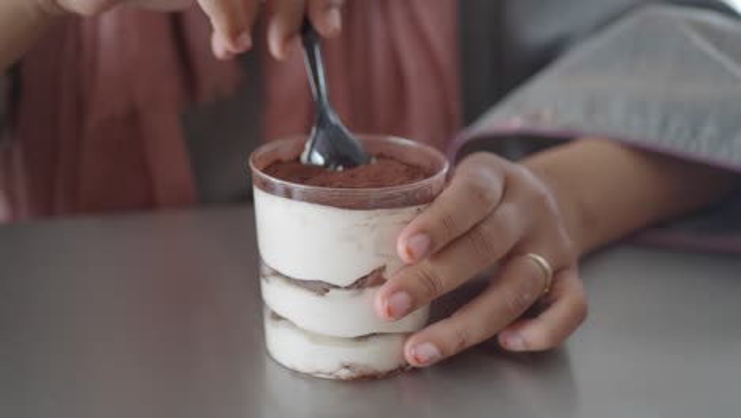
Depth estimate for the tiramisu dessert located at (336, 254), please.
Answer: roughly 19.6 inches
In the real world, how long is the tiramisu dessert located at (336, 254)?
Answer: roughly 3.5 inches
